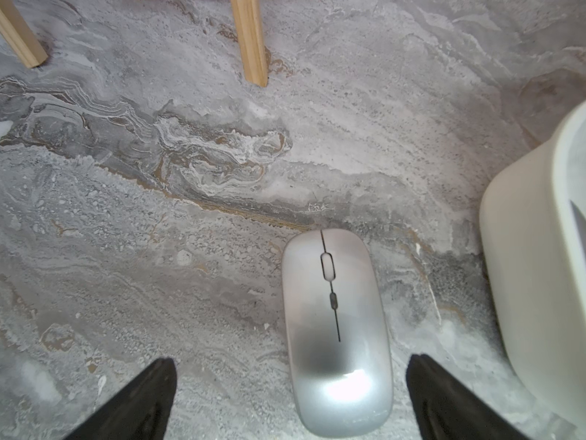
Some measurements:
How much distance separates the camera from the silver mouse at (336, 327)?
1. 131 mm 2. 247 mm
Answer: 1
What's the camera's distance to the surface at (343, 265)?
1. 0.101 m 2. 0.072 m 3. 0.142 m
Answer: 3
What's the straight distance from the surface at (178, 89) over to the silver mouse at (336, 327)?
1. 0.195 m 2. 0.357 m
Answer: 1
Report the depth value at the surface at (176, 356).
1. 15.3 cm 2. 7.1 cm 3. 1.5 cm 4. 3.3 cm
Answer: 1
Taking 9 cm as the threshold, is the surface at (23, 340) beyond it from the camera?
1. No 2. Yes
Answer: 2
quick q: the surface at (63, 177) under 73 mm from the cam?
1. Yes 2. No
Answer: 2
